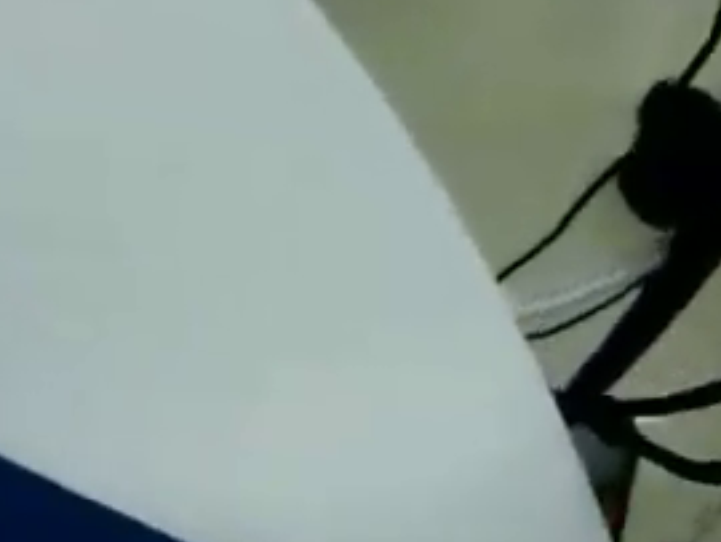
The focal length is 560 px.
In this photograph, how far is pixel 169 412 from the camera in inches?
6.65

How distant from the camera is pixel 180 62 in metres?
0.290

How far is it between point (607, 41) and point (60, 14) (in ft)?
6.483

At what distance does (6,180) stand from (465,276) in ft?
0.703

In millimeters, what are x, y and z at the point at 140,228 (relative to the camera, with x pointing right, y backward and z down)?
(-88, -215, -18)

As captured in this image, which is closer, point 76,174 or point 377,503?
point 377,503

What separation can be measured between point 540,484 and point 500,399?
3.1 cm

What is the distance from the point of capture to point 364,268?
0.678 ft

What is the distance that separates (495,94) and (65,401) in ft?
5.155

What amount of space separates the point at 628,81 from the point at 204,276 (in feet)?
6.136

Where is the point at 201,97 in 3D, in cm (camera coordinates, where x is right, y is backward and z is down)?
(-7.7, -26.8, -8.9)

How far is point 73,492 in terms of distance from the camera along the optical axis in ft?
0.483

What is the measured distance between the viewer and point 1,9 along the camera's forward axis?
1.179 feet

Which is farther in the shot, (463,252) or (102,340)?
(463,252)

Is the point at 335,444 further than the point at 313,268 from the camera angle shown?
No

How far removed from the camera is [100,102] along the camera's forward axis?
0.879 ft

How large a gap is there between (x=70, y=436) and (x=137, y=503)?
3.4cm

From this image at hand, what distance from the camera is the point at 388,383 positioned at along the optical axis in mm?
180

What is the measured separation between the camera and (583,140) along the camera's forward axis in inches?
57.46

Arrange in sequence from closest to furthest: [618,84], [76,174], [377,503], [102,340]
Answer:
[377,503] < [102,340] < [76,174] < [618,84]

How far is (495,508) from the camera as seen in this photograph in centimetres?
15.7

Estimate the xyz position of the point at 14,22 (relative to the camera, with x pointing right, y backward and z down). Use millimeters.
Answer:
(-248, -340, -197)

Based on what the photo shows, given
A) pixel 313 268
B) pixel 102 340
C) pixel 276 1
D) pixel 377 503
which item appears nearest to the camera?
pixel 377 503
